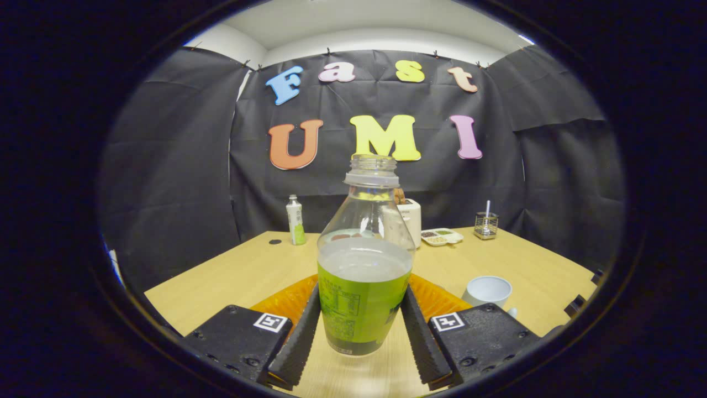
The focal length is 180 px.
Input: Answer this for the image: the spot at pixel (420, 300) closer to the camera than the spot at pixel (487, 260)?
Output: yes
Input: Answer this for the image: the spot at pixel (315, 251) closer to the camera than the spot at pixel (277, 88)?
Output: yes
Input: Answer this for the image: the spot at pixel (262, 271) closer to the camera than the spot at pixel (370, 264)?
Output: no
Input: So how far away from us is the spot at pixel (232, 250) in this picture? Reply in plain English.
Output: About 51.1 cm from the camera.
